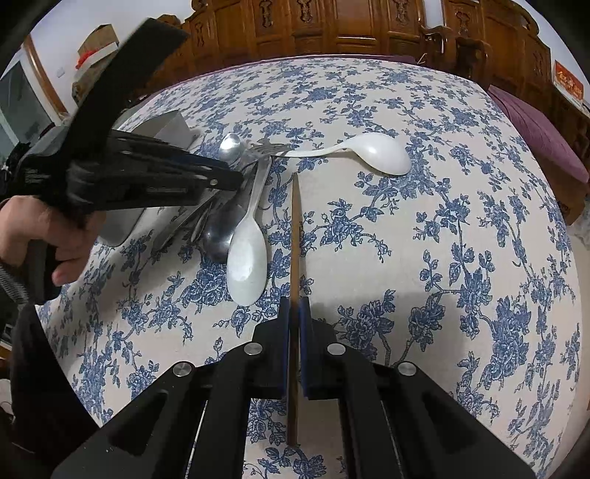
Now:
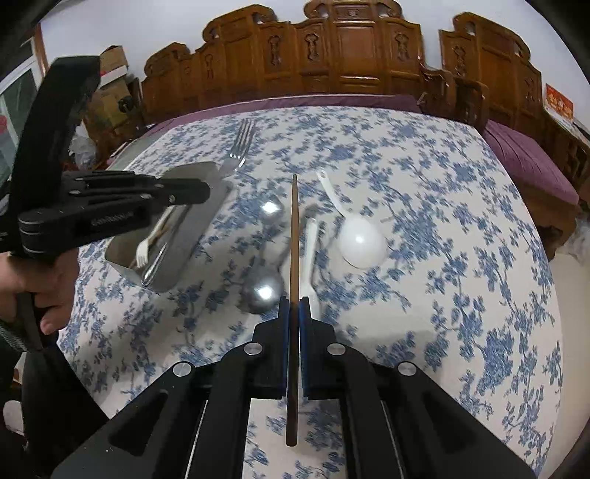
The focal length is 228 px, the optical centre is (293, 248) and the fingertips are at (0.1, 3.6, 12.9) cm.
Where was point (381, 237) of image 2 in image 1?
[356, 171]
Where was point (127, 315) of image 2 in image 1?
[87, 274]
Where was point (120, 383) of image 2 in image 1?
[76, 346]
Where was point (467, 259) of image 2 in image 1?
[469, 203]
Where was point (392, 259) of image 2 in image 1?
[368, 196]
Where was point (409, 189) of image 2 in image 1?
[396, 125]
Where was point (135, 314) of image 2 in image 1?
[93, 273]
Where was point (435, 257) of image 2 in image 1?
[427, 196]
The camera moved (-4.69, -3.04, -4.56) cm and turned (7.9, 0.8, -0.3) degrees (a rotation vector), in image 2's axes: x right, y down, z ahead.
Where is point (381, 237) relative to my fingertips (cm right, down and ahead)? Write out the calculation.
In image 1: (356, 171)
Lens distortion: too large to triangulate
Estimated depth ≈ 24.8 cm
Right of the camera ≈ 10.1 cm
Down from the camera ≈ -1.3 cm
From the fingertips = (right, down, depth) - fingertips = (10.1, -1.3, 24.8) - (0.1, 3.6, 12.9) = (10.0, -4.9, 11.9) cm
Is that point where the fingertips would close? no
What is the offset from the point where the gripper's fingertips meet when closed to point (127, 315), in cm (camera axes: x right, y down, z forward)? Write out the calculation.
In image 1: (87, 274)
Lens distortion: too large to triangulate
Estimated depth ≈ 24.0 cm
Right of the camera ≈ -22.7 cm
Down from the camera ≈ 9.1 cm
From the fingertips = (right, down, depth) - fingertips = (-22.7, 9.1, 24.0) - (0.1, 3.6, 12.9) = (-22.8, 5.5, 11.1) cm
Is that point where the fingertips would close? no
